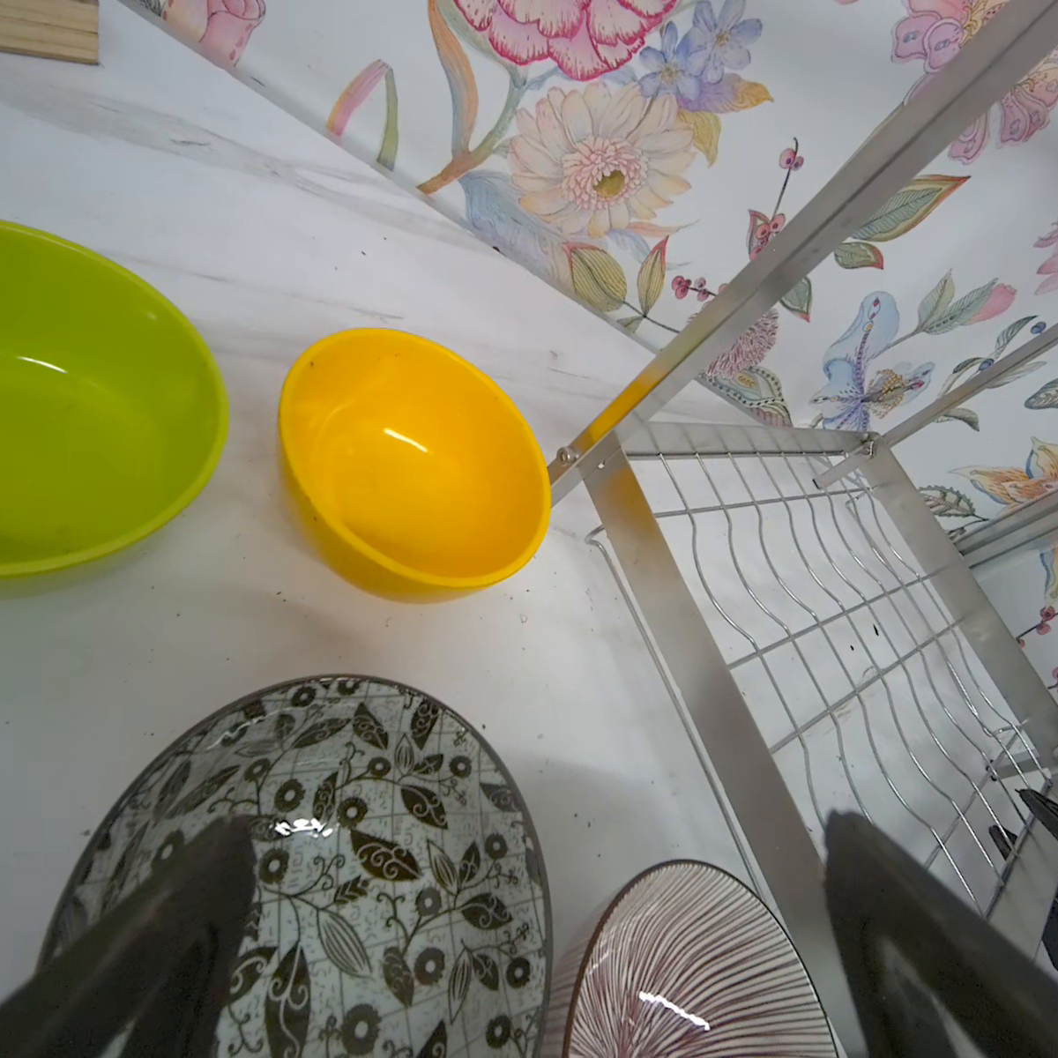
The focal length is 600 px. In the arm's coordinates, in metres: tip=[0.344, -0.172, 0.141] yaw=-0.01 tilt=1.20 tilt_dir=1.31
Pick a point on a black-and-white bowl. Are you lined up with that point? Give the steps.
Black-and-white bowl: at (361, 825)
Spot straight below the gripper: (303, 932)
Error right in the picture: about 0.011 m
Error up in the picture: about 0.027 m
Picture right, in the arm's axes = (cos(yaw), sin(yaw)) = (cos(-0.01), sin(-0.01)) = (1.000, -0.010)
Picture up, in the arm's axes = (-sin(yaw), cos(yaw)) = (0.010, 1.000)
Move = error right * picture right + error up * picture up = 0.011 * (1.000, -0.010) + 0.027 * (0.010, 1.000) = (0.011, 0.027) m
Target = tip + move = (0.344, -0.172) + (0.011, 0.027) = (0.355, -0.145) m
Distance to move = sqrt(0.011^2 + 0.027^2) = 0.029 m
Lined up (within 0.02 m)? 0.029 >= 0.02, so no
